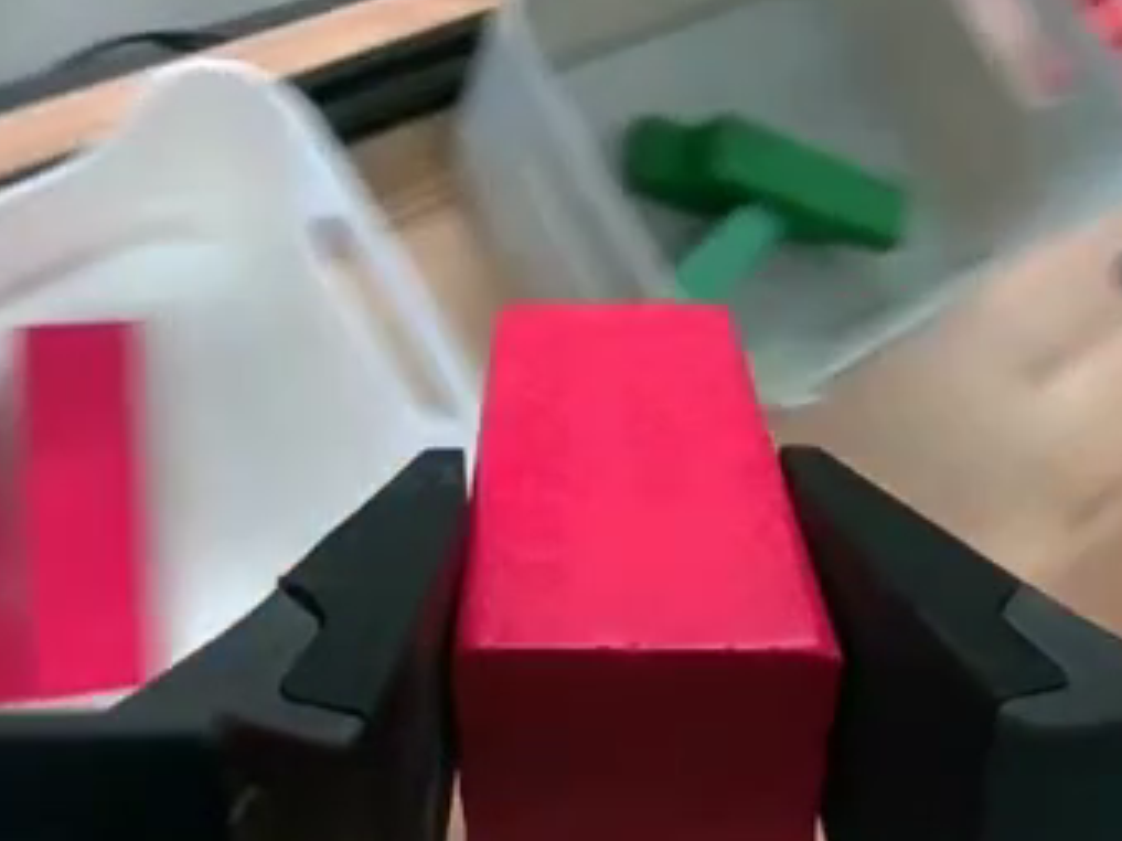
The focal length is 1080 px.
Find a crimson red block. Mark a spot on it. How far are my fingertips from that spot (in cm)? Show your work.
Where the fingertips would meet: pixel (622, 509), depth ≈ 11.0 cm
Crimson red block: pixel (643, 670), depth ≈ 7.8 cm
Forward = object depth - fingertip depth = 7.8 - 11.0 = -3.2 cm
Right of the fingertips ≈ -0.1 cm
Down from the fingertips ≈ 0.6 cm
Distance = sqrt(forward^2 + right^2 + down^2) = sqrt((-3.2)^2 + (-0.1)^2 + 0.6^2) = 3.3 cm
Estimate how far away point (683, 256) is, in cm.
35.7
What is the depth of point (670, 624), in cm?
8.0
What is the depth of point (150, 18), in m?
1.33
